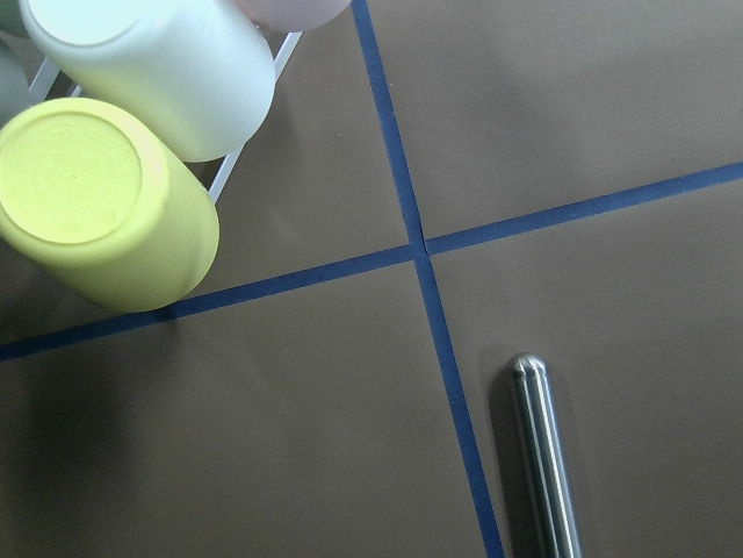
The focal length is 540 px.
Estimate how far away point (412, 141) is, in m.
0.33
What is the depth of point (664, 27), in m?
0.32
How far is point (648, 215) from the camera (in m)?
0.32
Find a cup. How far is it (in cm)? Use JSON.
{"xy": [101, 206], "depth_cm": 17.2}
